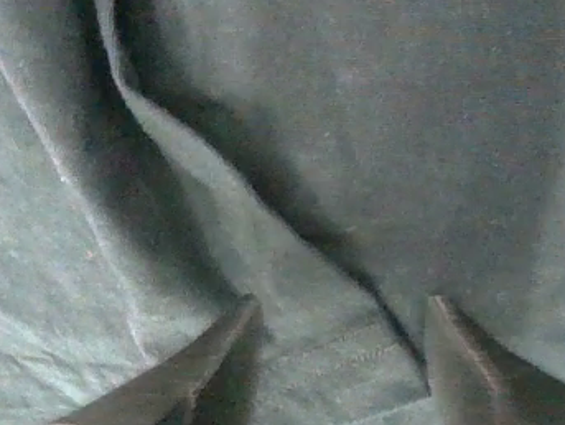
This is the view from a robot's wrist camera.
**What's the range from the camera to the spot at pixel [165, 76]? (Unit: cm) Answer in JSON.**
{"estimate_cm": 15}

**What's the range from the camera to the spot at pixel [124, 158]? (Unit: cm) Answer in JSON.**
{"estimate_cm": 15}

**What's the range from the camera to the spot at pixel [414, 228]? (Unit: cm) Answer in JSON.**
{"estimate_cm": 14}

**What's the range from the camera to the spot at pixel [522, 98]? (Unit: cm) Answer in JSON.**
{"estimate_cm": 12}

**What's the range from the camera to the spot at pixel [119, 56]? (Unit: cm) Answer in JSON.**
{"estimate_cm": 14}

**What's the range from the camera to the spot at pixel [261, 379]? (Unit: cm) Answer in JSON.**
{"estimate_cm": 17}

